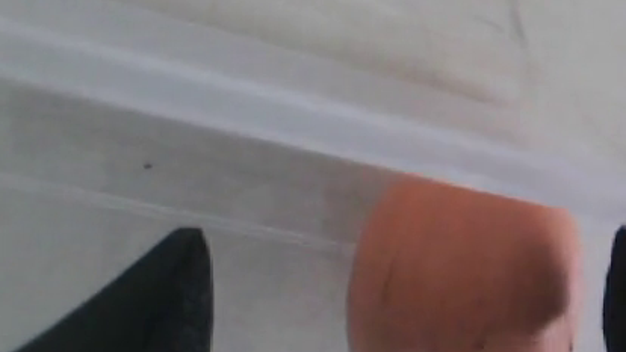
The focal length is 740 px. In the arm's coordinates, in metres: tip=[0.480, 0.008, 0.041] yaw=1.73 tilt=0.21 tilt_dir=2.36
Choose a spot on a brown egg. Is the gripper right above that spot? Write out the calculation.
Brown egg: at (461, 307)
Going straight down, the gripper lands at: (411, 260)
Error right in the picture ≈ 0.008 m
Error up in the picture ≈ -0.006 m
Picture right, in the arm's axes = (cos(yaw), sin(yaw)) = (cos(1.73), sin(1.73)) = (-0.159, 0.987)
Picture up, in the arm's axes = (-sin(yaw), cos(yaw)) = (-0.987, -0.159)
Move = error right · picture right + error up · picture up = 0.008 · (-0.159, 0.987) + (-0.006) · (-0.987, -0.159) = (0.005, 0.009) m
Goal = tip + move = (0.480, 0.008) + (0.005, 0.009) = (0.485, 0.017) m
Distance to move = √(0.005² + 0.009²) = 0.010 m
Lined up (within 0.02 m)? 0.010 < 0.02, so yes
